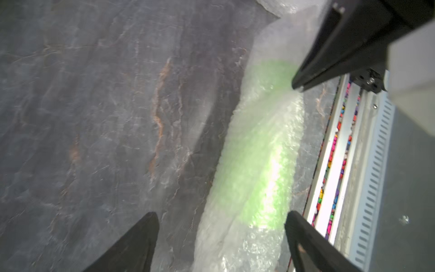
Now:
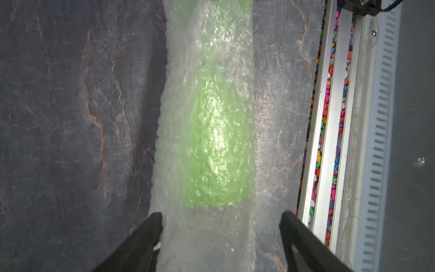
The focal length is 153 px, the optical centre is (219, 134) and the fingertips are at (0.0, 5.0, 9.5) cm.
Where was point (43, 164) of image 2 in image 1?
[113, 144]
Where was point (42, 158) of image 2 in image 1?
[113, 139]
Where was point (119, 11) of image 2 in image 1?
[193, 49]
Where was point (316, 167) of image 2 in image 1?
[318, 202]
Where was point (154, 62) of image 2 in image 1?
[209, 89]
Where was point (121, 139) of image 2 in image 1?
[174, 140]
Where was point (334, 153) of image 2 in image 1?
[333, 193]
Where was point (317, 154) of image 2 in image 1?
[319, 191]
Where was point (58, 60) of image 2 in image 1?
[144, 72]
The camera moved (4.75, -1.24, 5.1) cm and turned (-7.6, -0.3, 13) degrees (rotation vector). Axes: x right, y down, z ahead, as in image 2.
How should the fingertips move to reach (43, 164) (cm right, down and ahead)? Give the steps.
In image 1: (113, 144)
Lens distortion: small
With the camera's turn undone = (113, 144) rotated by (7.6, 0.3, -13) degrees = (118, 147)
Disparity in x = 118 - 43 = 75 px
Pixels from centre = 118 - 219 = -101 px
Depth = (focal length × move right - pixels from centre × move ahead) / disparity = (153 × 4.75 - (-101) × 5.1) / 75 = (726.75 - (-515.1)) / 75 = 1241.85 / 75 = 16.6 cm
Right of the camera ≈ -19.2 cm
Down from the camera ≈ 3.1 cm
From the fingertips = (right, down, depth) - fingertips = (-19.2, 3.1, 16.6) - (0.0, 5.0, 9.5) = (-19.2, -1.9, 7.1) cm
Is that point where the fingertips would close? no
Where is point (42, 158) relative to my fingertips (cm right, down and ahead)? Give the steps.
In image 1: (113, 139)
Lens distortion: small
With the camera's turn undone = (113, 139) rotated by (7.6, 0.3, -13) degrees = (116, 142)
Disparity in x = 116 - 42 = 74 px
Pixels from centre = 116 - 219 = -103 px
Depth = (focal length × move right - pixels from centre × move ahead) / disparity = (153 × 4.75 - (-103) × 5.1) / 74 = (726.75 - (-525.3)) / 74 = 1252.05 / 74 = 16.9 cm
Right of the camera ≈ -19.7 cm
Down from the camera ≈ 2.5 cm
From the fingertips = (right, down, depth) - fingertips = (-19.7, 2.5, 16.9) - (0.0, 5.0, 9.5) = (-19.7, -2.5, 7.4) cm
Is that point where the fingertips would close? no
